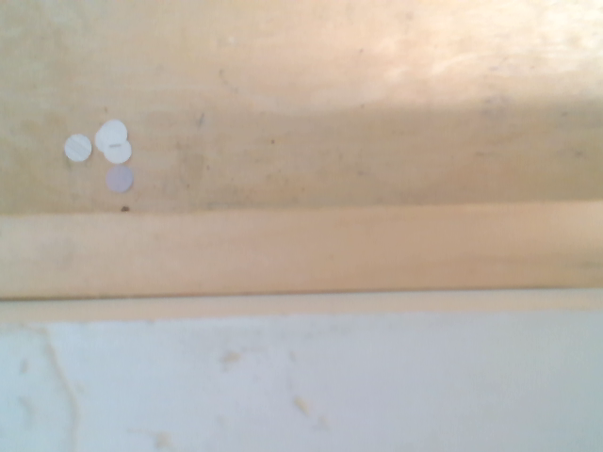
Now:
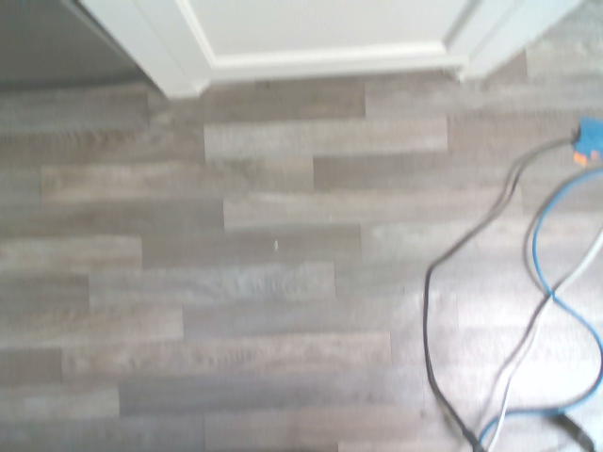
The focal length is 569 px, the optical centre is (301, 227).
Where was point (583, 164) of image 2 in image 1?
out of view
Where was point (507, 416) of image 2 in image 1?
out of view
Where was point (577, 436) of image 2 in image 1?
out of view
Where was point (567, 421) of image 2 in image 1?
out of view
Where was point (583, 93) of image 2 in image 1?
out of view
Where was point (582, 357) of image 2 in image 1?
out of view
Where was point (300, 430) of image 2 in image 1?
out of view
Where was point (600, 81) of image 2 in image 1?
out of view
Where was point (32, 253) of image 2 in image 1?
out of view
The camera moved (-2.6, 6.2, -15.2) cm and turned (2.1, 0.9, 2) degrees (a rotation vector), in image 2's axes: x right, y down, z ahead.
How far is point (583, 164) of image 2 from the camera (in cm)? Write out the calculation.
Match in image 1: out of view, so can't triangulate
Depth by eye ≈ 105.0 cm
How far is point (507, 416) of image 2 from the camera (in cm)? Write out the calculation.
Match in image 1: out of view, so can't triangulate
Depth by eye ≈ 104.3 cm
